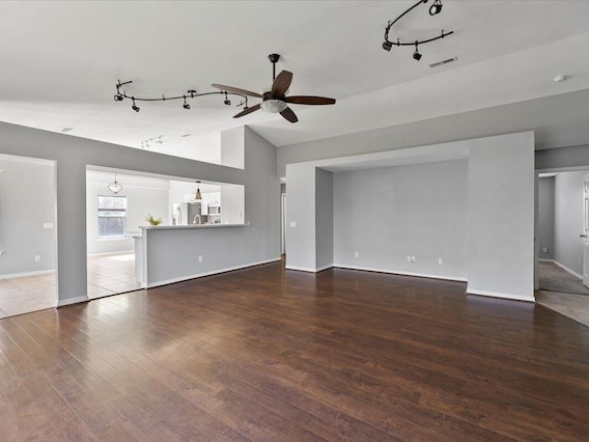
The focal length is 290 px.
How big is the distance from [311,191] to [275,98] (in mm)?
3319

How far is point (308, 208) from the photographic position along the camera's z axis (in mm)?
6693

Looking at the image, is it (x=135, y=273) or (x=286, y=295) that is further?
(x=135, y=273)

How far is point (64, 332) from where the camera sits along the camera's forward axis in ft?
10.7

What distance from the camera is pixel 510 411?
6.20 feet

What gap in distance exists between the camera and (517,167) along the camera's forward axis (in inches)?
173

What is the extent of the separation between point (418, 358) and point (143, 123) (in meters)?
6.65

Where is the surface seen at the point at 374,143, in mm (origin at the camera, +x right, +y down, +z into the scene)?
(1771, -1696, 6307)

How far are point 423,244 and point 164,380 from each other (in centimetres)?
542

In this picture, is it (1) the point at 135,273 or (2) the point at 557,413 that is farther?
(1) the point at 135,273

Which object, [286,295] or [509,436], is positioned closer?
[509,436]

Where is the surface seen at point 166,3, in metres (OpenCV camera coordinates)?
(-1.24, -2.11, 2.80)

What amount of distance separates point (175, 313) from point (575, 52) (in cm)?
611

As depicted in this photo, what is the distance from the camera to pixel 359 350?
2.78 m

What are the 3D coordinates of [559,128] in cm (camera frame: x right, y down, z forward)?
(420, -147, 452)

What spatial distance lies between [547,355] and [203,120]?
266 inches

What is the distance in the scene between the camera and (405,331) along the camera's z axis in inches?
128

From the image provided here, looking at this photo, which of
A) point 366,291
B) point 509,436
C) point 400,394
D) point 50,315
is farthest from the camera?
point 366,291

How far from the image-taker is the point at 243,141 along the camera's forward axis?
23.8 ft

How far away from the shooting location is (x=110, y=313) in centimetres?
386

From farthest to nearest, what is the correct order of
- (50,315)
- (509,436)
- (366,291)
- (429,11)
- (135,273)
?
(135,273) → (366,291) → (50,315) → (429,11) → (509,436)

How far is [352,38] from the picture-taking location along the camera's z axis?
11.4 ft

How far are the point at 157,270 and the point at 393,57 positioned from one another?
5217mm
